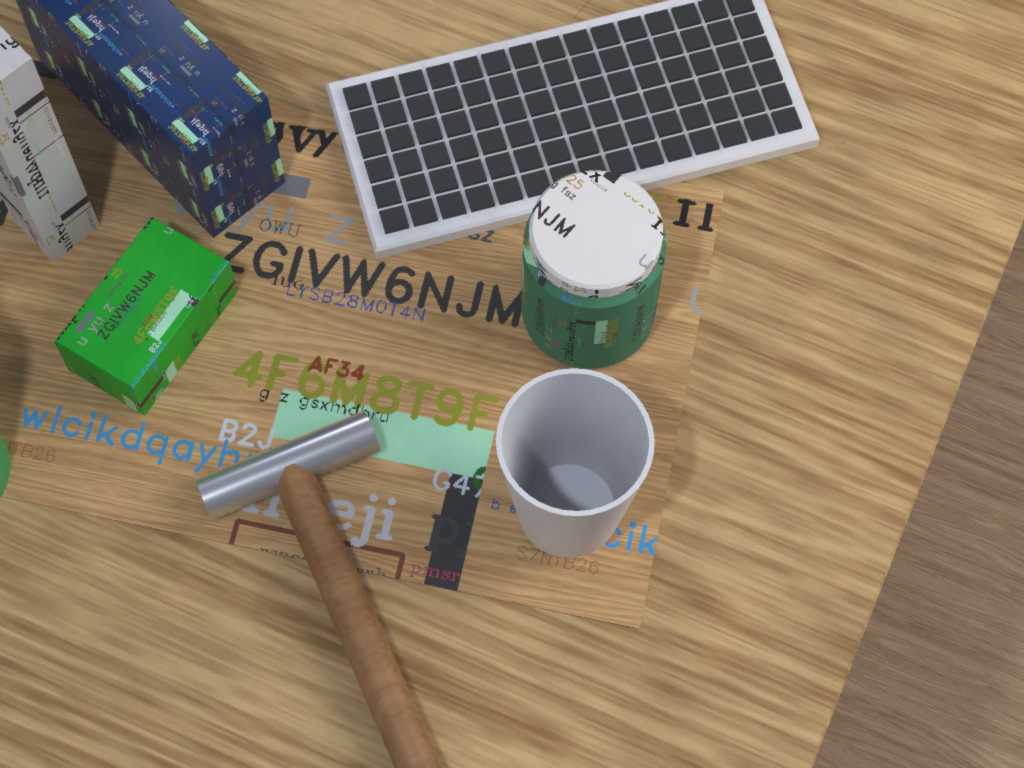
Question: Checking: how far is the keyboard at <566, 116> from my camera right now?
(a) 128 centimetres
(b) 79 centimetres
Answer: (a) 128 centimetres

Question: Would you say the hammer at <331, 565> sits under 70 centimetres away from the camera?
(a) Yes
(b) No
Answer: (b) No

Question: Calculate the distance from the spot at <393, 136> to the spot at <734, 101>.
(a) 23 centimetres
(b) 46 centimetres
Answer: (a) 23 centimetres

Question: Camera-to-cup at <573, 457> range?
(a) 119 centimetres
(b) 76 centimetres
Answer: (a) 119 centimetres

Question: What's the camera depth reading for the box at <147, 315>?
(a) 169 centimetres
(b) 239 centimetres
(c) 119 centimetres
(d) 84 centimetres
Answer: (c) 119 centimetres

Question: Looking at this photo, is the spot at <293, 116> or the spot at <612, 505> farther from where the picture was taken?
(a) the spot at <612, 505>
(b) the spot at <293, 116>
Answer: (b) the spot at <293, 116>

